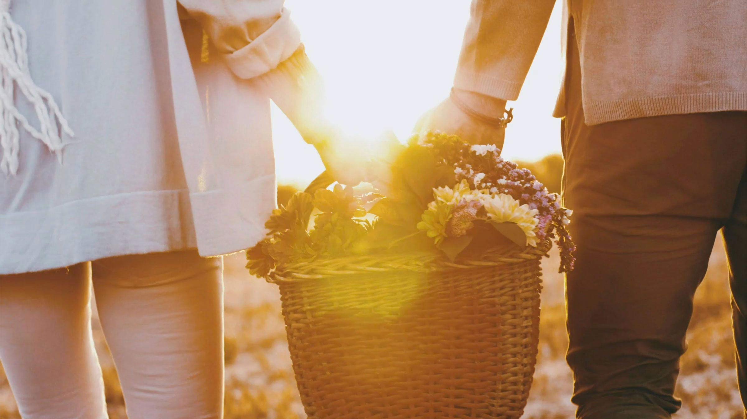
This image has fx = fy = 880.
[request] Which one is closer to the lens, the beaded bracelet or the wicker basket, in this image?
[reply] wicker basket
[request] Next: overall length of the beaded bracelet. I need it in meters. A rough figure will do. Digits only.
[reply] 0.09
